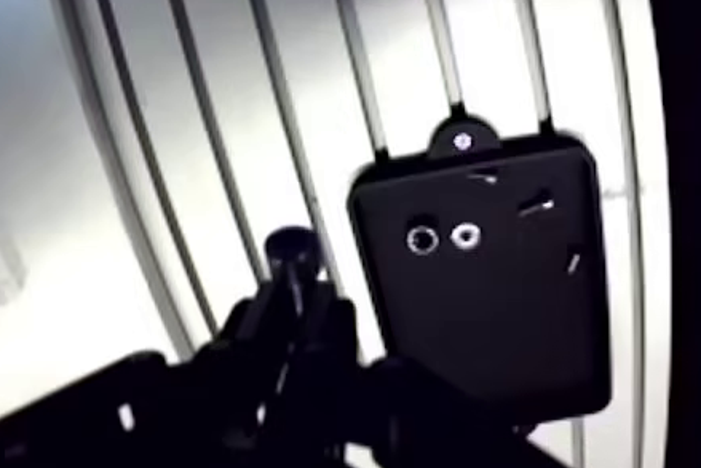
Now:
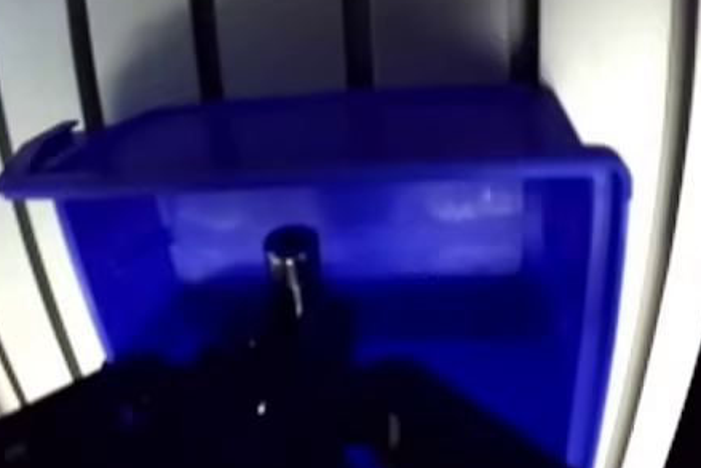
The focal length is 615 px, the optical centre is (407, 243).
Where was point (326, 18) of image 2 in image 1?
out of view
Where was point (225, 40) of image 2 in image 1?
out of view
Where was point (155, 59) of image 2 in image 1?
out of view
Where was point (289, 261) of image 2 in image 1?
moved
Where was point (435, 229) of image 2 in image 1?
out of view
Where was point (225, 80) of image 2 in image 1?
out of view
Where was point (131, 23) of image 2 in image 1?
out of view
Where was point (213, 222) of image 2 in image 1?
out of view
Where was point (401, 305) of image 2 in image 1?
out of view
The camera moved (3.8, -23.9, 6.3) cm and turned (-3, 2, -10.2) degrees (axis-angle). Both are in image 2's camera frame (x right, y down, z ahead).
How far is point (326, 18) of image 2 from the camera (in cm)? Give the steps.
In image 1: out of view, so can't triangulate
Depth ≈ 17.6 cm
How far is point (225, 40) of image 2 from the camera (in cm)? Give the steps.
In image 1: out of view, so can't triangulate
Depth ≈ 18.1 cm
